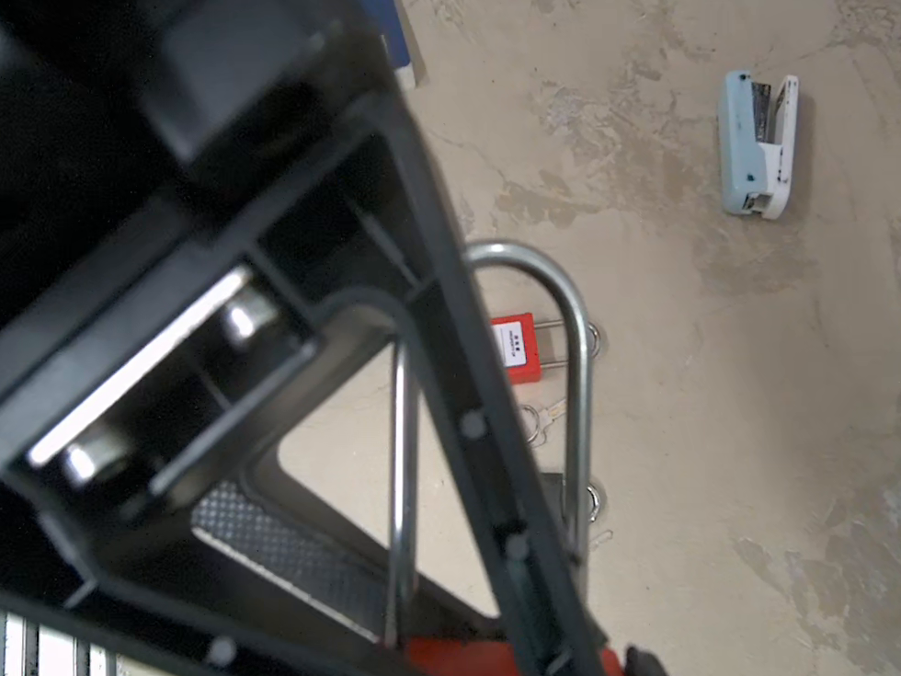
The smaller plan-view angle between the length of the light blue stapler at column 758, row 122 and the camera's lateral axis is 83 deg.
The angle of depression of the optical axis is 67 deg.
